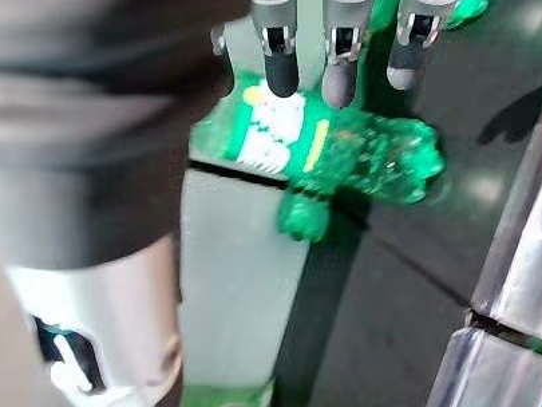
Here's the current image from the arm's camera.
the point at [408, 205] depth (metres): 0.322
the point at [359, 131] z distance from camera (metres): 0.287
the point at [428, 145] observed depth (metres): 0.293
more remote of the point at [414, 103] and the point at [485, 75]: point at [414, 103]
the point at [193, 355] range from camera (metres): 0.511
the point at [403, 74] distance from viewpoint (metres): 0.174
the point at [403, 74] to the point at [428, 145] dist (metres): 0.132
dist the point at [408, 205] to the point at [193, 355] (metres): 0.327
